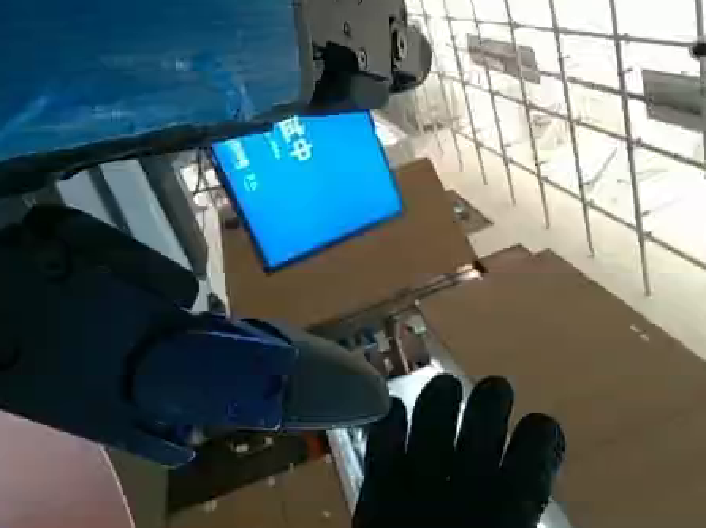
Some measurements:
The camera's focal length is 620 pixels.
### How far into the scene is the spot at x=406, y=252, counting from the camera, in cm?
approximately 395.9 centimeters

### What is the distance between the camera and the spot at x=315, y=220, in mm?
approximately 1374 millimeters

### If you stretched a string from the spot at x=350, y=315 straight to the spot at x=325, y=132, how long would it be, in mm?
approximately 2508 millimeters

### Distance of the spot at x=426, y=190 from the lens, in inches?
approximately 165.5 inches

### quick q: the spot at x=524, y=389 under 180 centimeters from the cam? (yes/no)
no

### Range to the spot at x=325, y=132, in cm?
approximately 131.7 centimeters

